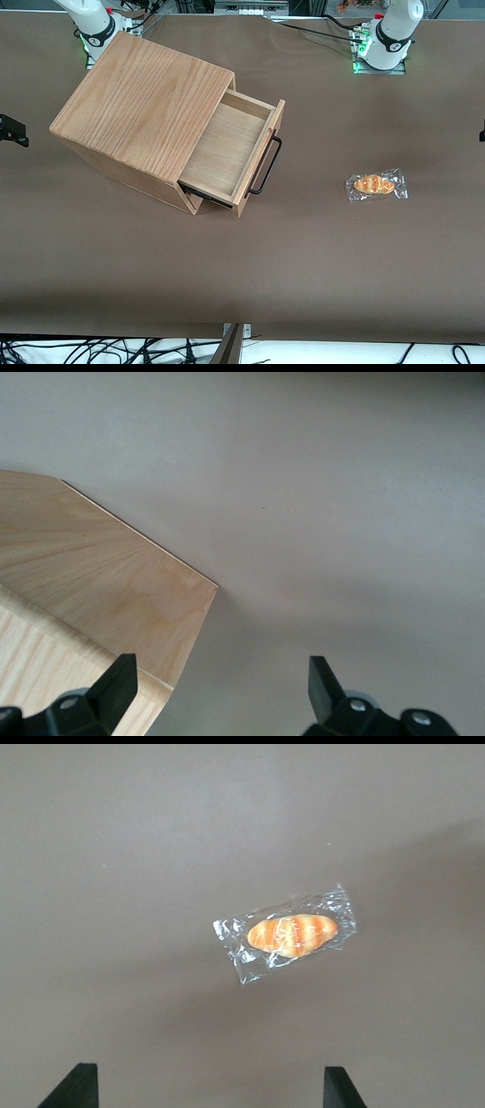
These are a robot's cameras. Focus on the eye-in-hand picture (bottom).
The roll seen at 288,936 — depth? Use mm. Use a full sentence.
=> The roll seen at 288,936 appears at a camera distance of 582mm.
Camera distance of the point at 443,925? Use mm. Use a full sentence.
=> Looking through the camera, the point at 443,925 is about 610mm away.
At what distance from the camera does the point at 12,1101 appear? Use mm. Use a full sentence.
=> The camera sees the point at 12,1101 at a depth of 602mm.
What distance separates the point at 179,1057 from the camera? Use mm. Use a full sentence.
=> The image puts the point at 179,1057 at a depth of 609mm.
